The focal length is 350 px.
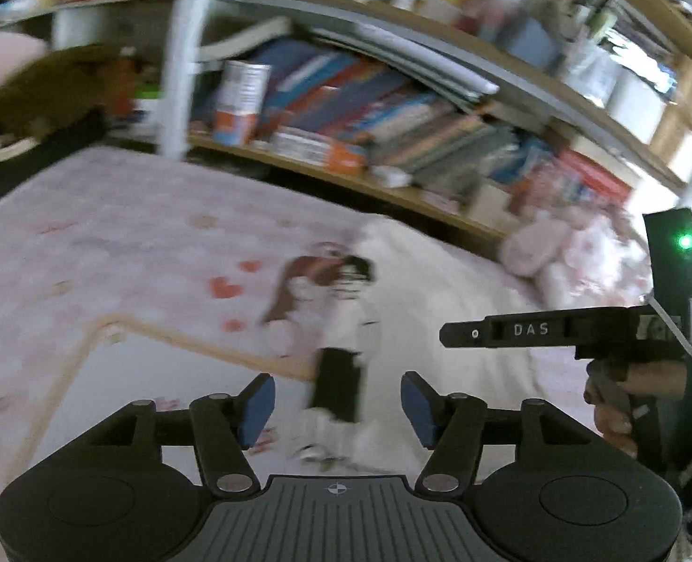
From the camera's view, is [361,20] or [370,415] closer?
[370,415]

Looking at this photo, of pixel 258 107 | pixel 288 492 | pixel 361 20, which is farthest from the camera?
pixel 258 107

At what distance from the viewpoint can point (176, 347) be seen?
0.900 feet

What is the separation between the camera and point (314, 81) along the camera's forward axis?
0.53 m

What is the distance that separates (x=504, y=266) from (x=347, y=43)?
451 millimetres

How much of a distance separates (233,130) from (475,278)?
43.8 cm

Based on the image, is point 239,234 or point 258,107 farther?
point 258,107

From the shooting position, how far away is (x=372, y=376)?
30.0 cm

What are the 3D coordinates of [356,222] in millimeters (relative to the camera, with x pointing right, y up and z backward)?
(17, 89, -532)

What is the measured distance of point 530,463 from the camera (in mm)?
59

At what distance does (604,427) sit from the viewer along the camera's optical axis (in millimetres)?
162

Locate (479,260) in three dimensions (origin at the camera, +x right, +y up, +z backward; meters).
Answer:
(0.224, 0.035, -0.563)

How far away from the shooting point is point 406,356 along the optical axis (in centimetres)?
32.6

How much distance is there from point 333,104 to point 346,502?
60.0cm

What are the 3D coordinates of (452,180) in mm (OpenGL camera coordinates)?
(192, 181, -597)

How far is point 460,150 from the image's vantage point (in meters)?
0.57

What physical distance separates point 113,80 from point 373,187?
1.663 ft

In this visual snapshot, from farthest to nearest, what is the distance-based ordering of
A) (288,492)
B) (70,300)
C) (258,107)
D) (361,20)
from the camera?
(258,107)
(361,20)
(70,300)
(288,492)

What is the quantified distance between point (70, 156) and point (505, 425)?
716mm

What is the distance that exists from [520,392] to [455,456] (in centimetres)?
34.3

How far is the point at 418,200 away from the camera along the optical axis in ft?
1.89

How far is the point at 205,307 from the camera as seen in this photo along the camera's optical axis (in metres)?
0.32

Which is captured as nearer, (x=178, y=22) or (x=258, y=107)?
(x=178, y=22)
